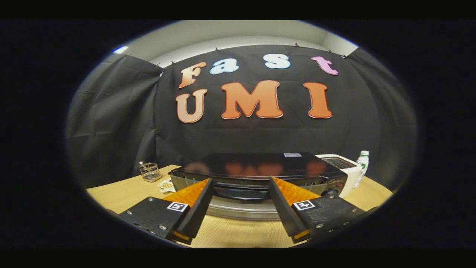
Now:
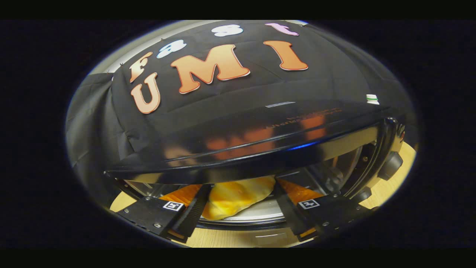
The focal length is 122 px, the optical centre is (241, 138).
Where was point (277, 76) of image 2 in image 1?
[302, 123]
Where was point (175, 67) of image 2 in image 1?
[224, 91]
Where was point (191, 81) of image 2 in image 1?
[234, 110]
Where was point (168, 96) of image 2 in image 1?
[210, 115]
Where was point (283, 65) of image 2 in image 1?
[311, 112]
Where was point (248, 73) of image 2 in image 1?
[281, 116]
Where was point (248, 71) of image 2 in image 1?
[281, 114]
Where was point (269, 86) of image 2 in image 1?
[293, 130]
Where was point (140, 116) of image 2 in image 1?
[176, 121]
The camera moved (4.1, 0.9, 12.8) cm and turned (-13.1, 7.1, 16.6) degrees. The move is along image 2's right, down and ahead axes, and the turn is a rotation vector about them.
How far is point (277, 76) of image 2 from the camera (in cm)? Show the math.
Match in image 1: (302, 123)
Lens distortion: too large to triangulate
Estimated depth ≈ 49.3 cm
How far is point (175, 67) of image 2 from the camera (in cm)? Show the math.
Match in image 1: (224, 91)
Lens distortion: too large to triangulate
Estimated depth ≈ 46.6 cm
